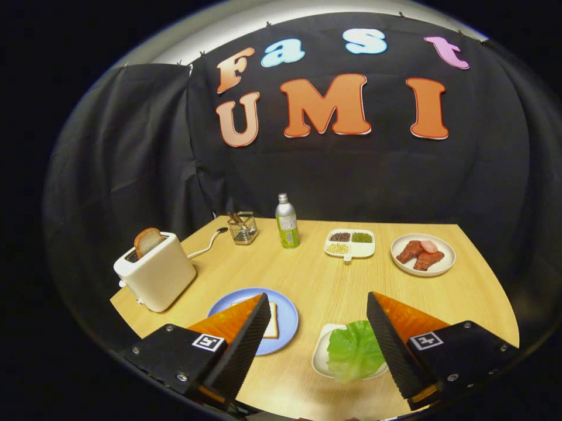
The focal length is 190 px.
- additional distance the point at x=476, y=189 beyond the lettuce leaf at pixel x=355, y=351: 254mm
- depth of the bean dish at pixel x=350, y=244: 563mm
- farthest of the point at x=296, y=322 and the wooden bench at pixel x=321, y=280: The wooden bench at pixel x=321, y=280
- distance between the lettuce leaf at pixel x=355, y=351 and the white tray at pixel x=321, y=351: 63mm
